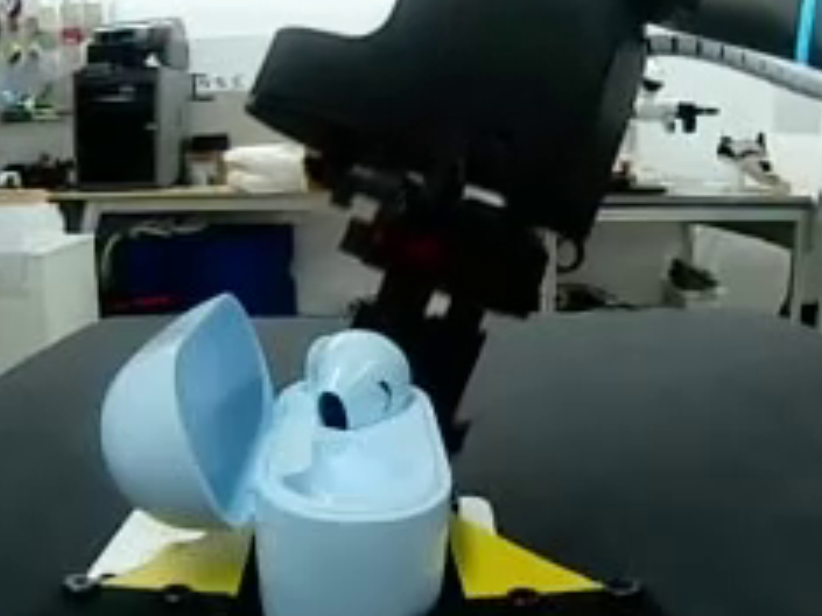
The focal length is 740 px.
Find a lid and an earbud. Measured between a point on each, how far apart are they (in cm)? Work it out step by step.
Lid: at (166, 477), depth ≈ 10.0 cm
Earbud: at (355, 372), depth ≈ 10.6 cm
Offset across the image ≈ 3.1 cm
Depth offset = 10.6 - 10.0 = 0.6 cm
Distance = √(offset across the image² + depth offset²) = √(3.1² + 0.6²) = 3.2 cm
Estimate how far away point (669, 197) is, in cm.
213.6
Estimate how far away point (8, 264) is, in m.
2.017
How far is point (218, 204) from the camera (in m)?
2.534
